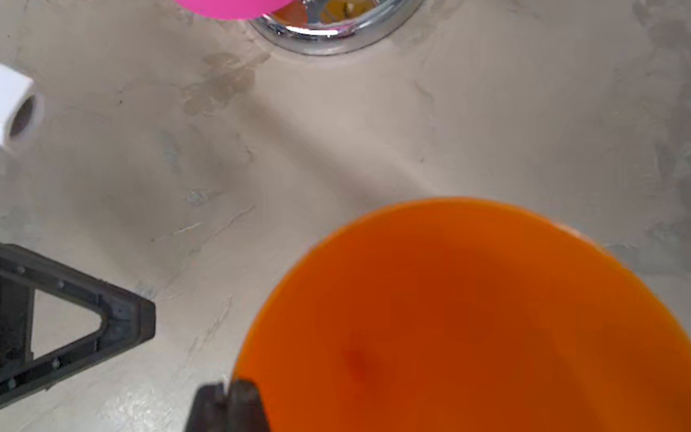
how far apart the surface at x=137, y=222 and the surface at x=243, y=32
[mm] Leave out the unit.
152
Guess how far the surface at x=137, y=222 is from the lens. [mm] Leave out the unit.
382
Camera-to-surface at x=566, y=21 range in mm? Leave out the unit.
365
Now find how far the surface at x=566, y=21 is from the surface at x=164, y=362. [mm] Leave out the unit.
321
